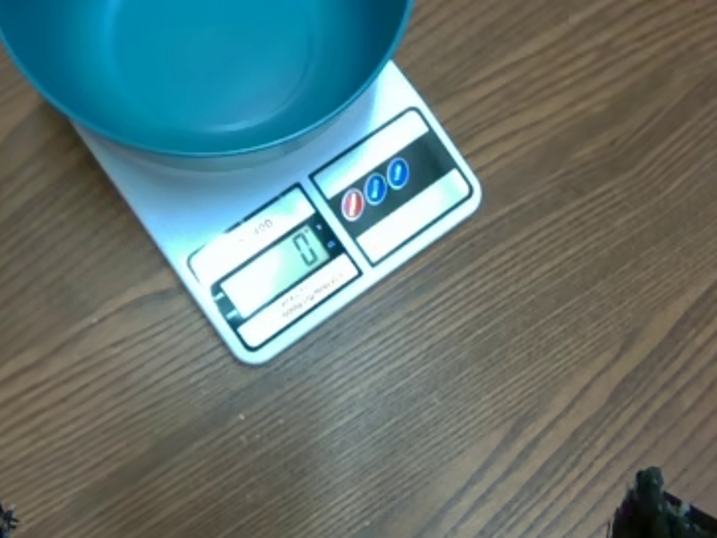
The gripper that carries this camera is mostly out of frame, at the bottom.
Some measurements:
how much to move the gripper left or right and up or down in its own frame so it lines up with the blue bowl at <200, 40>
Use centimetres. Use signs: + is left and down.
+5.7, -4.4
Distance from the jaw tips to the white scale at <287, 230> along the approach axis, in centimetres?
22.4
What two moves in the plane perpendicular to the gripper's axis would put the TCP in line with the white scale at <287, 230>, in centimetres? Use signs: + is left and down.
+1.5, +4.0
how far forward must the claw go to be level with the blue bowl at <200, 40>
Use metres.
0.259
